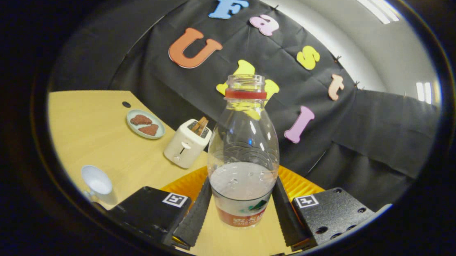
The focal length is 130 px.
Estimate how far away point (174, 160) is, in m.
0.429
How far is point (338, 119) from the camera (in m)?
1.026
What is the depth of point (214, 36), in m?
0.775
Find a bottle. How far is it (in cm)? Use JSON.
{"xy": [243, 145], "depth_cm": 8.7}
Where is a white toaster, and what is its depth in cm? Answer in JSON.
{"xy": [187, 144], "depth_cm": 42.9}
